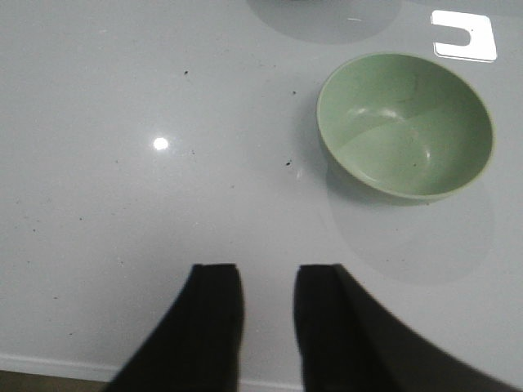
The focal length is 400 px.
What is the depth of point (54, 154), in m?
0.35
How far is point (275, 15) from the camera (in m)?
0.44
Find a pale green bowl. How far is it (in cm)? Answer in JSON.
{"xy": [404, 124], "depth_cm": 37.4}
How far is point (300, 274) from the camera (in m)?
0.11
